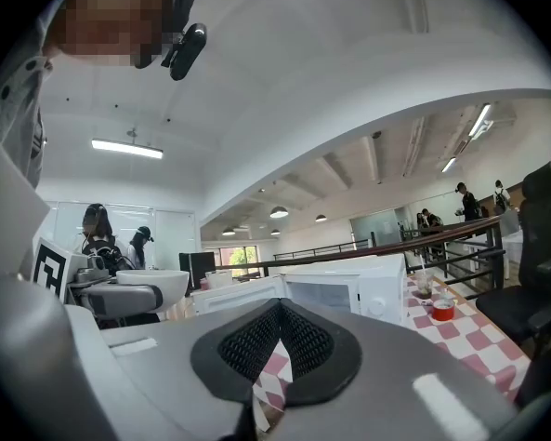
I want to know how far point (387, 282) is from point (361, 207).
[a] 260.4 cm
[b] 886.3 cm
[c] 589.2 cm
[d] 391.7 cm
c

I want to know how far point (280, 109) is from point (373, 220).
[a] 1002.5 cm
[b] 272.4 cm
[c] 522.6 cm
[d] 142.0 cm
c

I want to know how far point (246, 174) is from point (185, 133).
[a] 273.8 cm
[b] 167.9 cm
b

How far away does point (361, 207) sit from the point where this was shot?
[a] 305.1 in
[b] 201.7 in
b

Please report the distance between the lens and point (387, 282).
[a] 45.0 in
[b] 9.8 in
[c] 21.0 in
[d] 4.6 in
b

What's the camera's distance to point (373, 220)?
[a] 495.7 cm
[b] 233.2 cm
a

